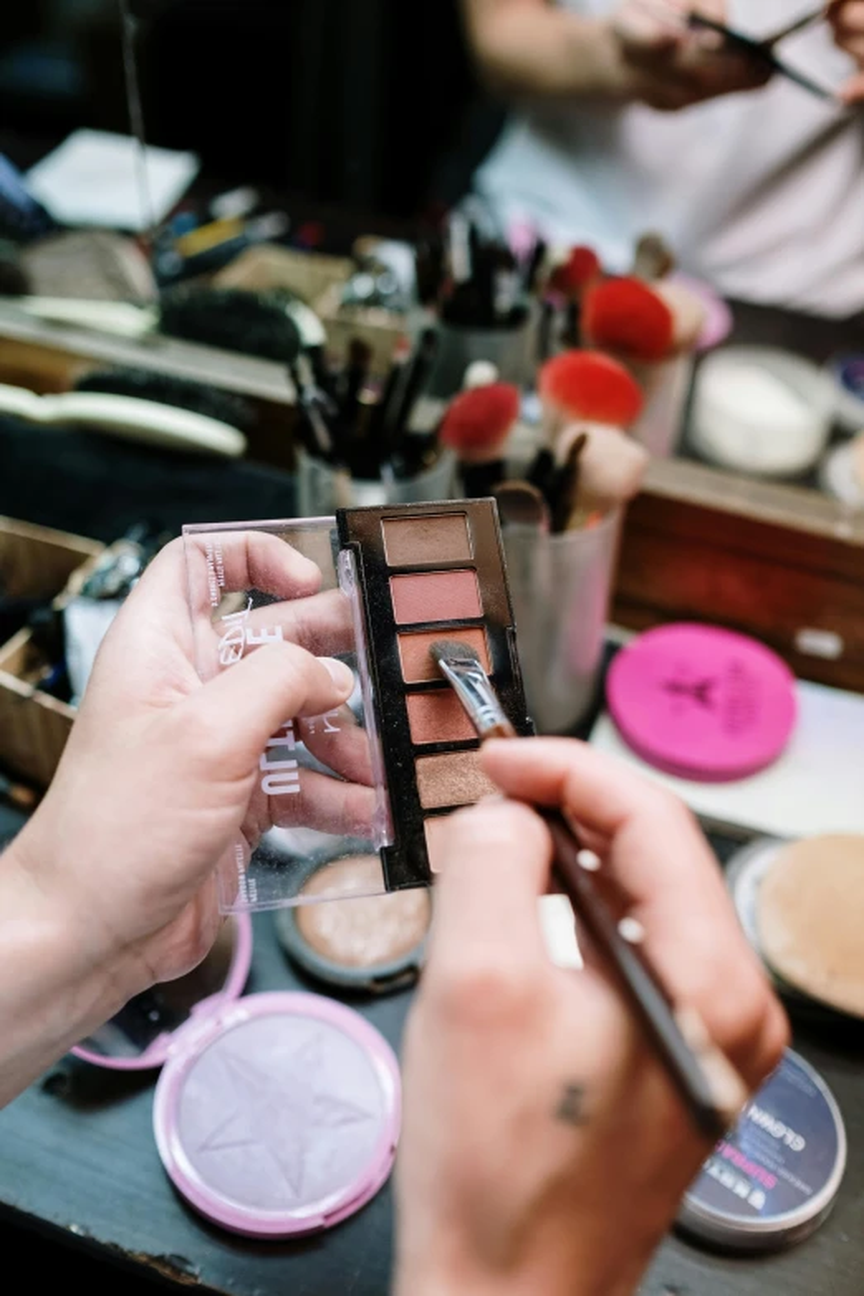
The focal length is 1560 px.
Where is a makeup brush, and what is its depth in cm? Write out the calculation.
Location: (609, 927)
Edges: (441, 639), (729, 1126)
Apparent size = sqrt((729 - 441)^2 + (1126 - 639)^2) = 566 px
True size ≈ 13.3 cm
Depth = focal length * true size / apparent size = 1560 * 13.3 / 566 = 36.7 cm
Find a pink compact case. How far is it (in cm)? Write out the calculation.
Location: (259, 1096)
Edges: (146, 993), (368, 1199)
Apparent size = sqrt((368 - 146)^2 + (1199 - 993)^2) = 303 px
True size ≈ 10.5 cm
Depth = focal length * true size / apparent size = 1560 * 10.5 / 303 = 54.1 cm
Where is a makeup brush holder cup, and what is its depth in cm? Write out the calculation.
Location: (561, 616)
Edges: (555, 732), (566, 532)
Apparent size = sqrt((566 - 555)^2 + (732 - 532)^2) = 200 px
True size ≈ 8.3 cm
Depth = focal length * true size / apparent size = 1560 * 8.3 / 200 = 64.7 cm
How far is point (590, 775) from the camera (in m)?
0.412
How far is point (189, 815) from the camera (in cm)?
45.4
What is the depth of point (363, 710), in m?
0.479
